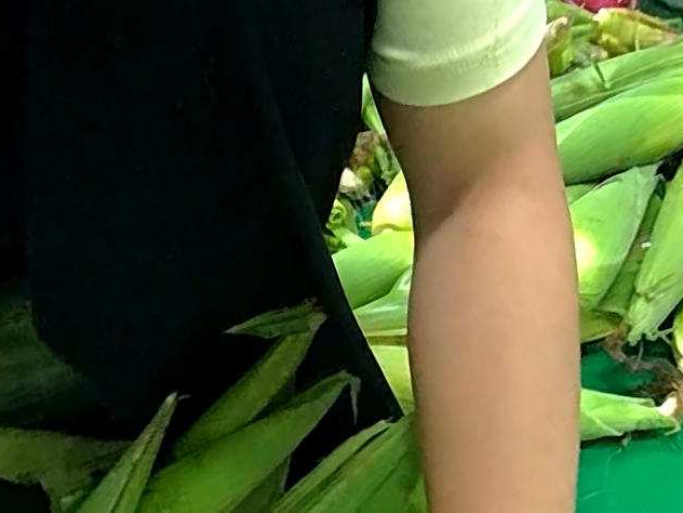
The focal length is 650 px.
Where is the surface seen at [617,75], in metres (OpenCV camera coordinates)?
(0.291, -0.190, 0.672)

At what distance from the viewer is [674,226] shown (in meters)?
0.560

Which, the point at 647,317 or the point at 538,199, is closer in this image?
the point at 538,199

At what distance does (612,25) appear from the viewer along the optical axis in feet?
2.313

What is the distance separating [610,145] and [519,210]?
1.490ft

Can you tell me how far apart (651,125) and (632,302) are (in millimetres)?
215

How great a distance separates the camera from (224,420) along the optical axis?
35.7 centimetres

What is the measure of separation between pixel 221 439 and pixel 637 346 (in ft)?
1.121

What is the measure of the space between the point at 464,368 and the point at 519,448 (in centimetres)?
3.7

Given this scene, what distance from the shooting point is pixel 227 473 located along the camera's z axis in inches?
14.04

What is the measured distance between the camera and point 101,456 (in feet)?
1.479

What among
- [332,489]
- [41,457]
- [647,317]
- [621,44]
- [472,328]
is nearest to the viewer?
[472,328]

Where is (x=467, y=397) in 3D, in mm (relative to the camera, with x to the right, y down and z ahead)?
(49, 55, 252)

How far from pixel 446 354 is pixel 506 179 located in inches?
2.95

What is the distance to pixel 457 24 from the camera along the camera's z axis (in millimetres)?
221

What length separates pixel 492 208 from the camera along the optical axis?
25.8cm

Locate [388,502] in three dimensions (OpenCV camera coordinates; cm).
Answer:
(2.4, 12.6, 33.1)

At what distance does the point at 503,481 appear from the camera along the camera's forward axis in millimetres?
233

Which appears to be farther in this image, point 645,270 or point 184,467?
point 645,270

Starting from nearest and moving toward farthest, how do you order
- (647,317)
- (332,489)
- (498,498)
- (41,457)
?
(498,498) → (332,489) → (41,457) → (647,317)

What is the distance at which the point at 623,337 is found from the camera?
1.700 feet

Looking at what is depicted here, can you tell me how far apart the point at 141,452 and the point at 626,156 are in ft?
1.723

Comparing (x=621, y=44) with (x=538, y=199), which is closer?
(x=538, y=199)
